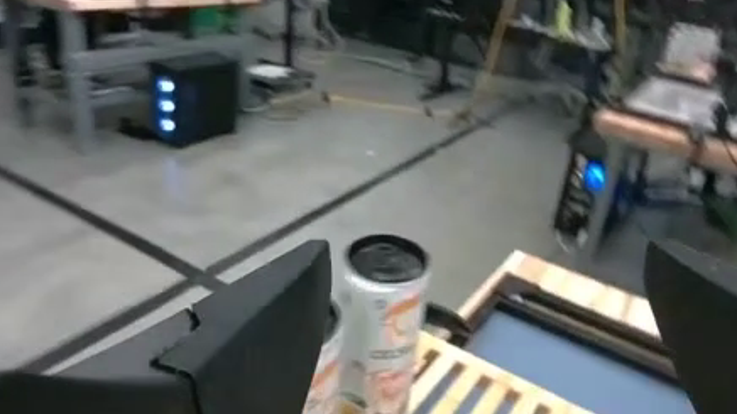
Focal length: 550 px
Up or down, in the image from the gripper's camera, to point the fingers at the can at <386, 283>?
down
Sideways distance, fingertips to the can at <386, 283>?
0.043 m left
What is the projected distance from the fingertips to the can at <386, 283> along the approach direction?
~0.197 m
